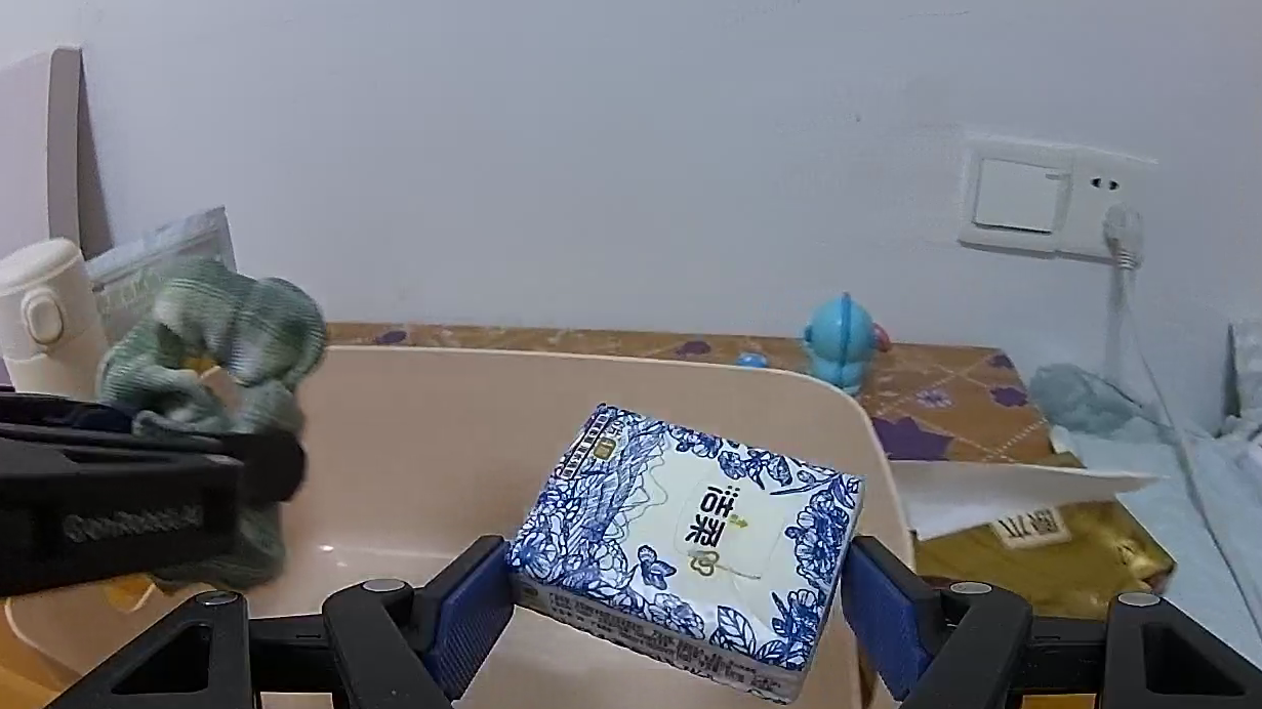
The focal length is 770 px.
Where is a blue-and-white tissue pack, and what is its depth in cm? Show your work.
Location: (692, 535)
Edges: (535, 501), (838, 595)
Span in the image = sqrt((838 - 535)**2 + (595 - 501)**2) = 317 px
True span ~ 5.7 cm
Depth = focal length * true span / span in the image = 770 * 5.7 / 317 = 13.8 cm
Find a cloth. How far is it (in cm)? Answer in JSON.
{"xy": [211, 350], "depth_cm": 17.2}
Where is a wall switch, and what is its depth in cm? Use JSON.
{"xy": [1051, 198], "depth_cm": 53.6}
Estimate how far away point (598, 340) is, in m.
0.604
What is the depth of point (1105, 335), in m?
0.591
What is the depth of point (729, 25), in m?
0.502
